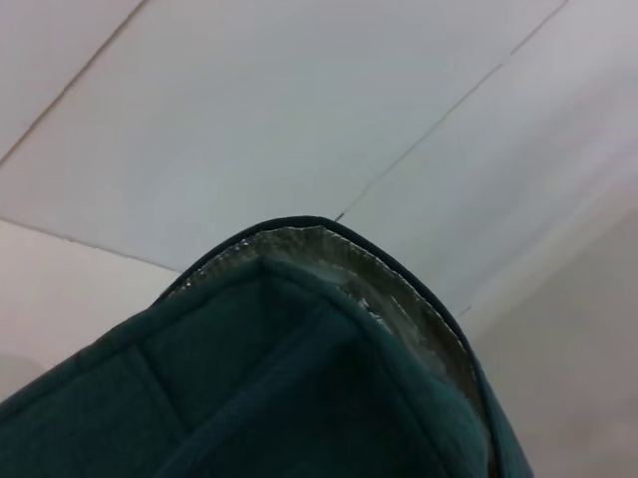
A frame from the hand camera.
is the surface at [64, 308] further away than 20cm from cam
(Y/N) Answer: Y.
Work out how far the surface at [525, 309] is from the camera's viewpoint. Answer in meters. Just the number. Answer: 1.680
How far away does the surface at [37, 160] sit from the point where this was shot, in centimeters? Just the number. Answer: 40.7
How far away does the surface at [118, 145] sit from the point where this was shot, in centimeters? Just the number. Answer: 43.6
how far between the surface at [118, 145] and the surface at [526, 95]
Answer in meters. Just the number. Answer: 0.517
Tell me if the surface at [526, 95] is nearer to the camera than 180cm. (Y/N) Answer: Y.
